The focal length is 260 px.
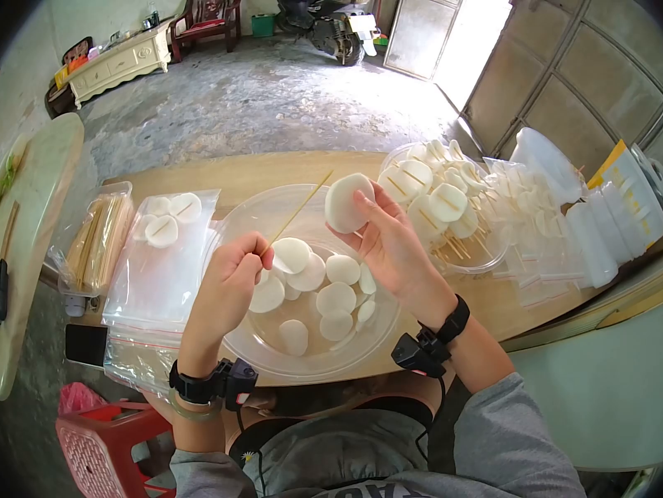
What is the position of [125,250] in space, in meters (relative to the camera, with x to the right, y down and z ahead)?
(-0.327, 0.001, 0.308)

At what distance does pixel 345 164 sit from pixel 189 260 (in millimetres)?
334

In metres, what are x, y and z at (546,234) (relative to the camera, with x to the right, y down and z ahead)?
(0.387, -0.027, 0.337)

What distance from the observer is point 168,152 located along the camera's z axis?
1.248 meters

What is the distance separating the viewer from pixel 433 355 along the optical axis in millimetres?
237

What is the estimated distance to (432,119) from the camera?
1616 millimetres

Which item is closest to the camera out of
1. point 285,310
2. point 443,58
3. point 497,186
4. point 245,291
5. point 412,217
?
point 245,291

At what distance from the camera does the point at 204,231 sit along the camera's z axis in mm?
358

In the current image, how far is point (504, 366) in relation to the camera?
24.7 centimetres

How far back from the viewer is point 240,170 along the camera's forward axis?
0.450m

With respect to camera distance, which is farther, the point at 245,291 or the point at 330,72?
the point at 330,72

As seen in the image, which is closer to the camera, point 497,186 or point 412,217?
point 412,217

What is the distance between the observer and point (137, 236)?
12.56 inches

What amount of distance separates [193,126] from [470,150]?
6.380 ft

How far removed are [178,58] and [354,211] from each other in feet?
9.523

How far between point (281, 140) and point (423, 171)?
1.200m

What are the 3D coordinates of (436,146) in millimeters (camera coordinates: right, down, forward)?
(168, -165, 363)

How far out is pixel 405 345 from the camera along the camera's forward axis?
0.242 metres

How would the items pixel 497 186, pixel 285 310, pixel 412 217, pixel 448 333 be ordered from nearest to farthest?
1. pixel 448 333
2. pixel 412 217
3. pixel 285 310
4. pixel 497 186

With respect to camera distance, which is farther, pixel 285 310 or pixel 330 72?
pixel 330 72

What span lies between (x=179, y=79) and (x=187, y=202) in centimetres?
208.7

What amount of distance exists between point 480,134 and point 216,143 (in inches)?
71.02

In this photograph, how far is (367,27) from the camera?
142.4cm
